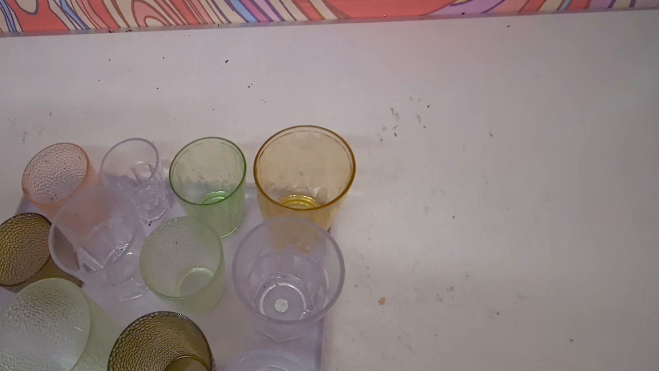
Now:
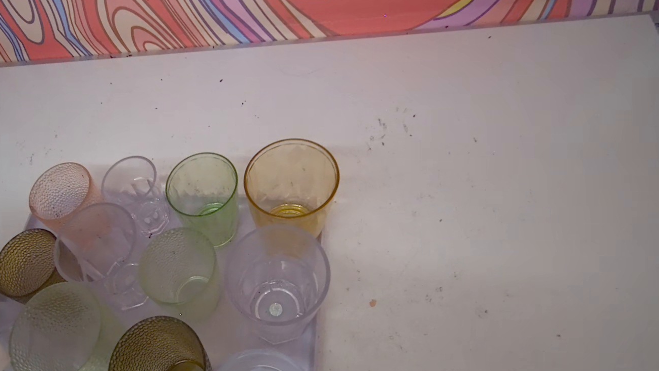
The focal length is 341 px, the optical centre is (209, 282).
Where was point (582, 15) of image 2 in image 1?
[603, 7]
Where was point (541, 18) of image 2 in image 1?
[561, 8]
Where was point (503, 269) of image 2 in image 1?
[516, 269]
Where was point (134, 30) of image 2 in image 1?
[135, 3]
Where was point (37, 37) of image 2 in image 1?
[31, 7]
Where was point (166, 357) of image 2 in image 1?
[167, 352]
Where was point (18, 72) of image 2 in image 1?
[10, 44]
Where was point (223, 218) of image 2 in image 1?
[230, 208]
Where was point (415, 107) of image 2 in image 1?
[429, 98]
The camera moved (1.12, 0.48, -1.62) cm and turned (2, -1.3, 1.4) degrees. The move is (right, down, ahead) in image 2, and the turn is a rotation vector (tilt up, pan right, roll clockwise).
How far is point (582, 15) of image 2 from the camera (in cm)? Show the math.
Match in image 1: (603, 7)
Lens distortion: small, but non-square pixels can throw off triangulation
Estimated depth ≈ 44.6 cm
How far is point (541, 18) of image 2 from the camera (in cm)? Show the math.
Match in image 1: (561, 8)
Lens distortion: small, but non-square pixels can throw off triangulation
Estimated depth ≈ 45.7 cm
